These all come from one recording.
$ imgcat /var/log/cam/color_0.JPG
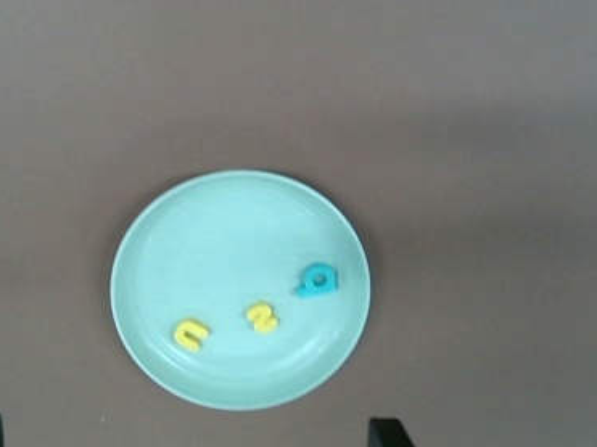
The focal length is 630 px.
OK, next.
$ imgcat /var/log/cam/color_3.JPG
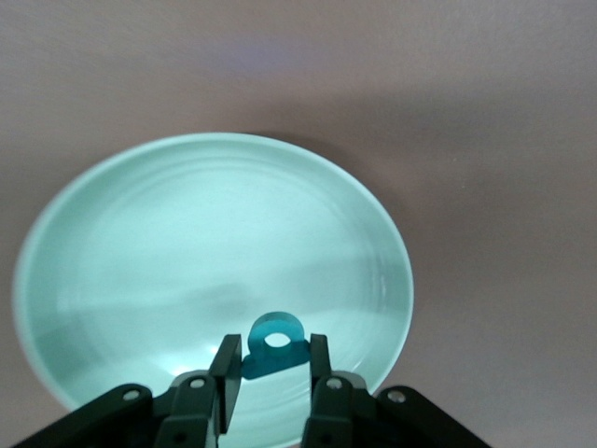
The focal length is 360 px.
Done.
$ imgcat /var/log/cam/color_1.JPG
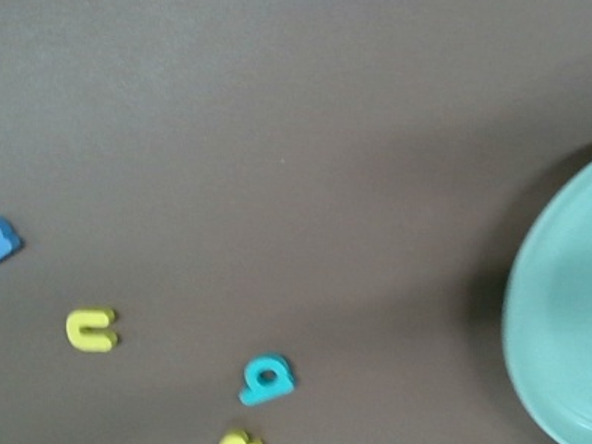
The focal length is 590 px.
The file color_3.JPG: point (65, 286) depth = 7.2 in.
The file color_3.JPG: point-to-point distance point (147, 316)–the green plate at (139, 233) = 2.0 in.
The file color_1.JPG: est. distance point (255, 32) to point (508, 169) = 5.6 in.
